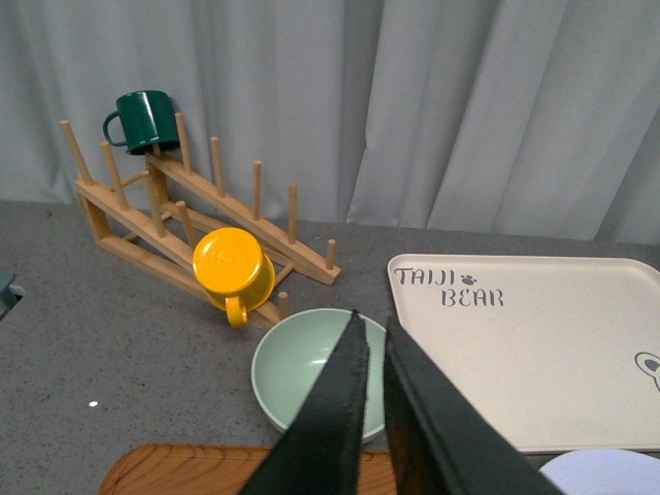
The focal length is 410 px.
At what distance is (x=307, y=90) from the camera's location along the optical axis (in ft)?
1.69

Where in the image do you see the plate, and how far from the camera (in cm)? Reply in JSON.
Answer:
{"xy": [609, 473], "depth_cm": 32.8}

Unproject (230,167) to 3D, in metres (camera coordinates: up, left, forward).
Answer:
(0.125, 0.144, 0.597)

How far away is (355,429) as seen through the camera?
6.6cm

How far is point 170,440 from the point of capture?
34.7 cm

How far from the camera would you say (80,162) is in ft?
1.55

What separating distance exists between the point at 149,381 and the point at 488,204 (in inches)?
19.91

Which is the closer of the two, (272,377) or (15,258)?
(272,377)

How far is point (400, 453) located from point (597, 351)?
1.594 feet

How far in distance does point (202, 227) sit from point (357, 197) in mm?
228

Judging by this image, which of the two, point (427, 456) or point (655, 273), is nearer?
point (427, 456)

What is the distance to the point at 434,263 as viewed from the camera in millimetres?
575

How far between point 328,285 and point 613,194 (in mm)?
448

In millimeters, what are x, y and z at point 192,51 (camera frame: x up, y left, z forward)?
(253, 172, 511)

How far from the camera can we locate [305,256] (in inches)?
20.42

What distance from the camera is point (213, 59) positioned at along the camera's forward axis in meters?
0.53

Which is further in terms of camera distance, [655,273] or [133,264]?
[655,273]

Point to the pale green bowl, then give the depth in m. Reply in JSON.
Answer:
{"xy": [292, 368], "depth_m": 0.393}

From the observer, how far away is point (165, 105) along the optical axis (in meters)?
0.54
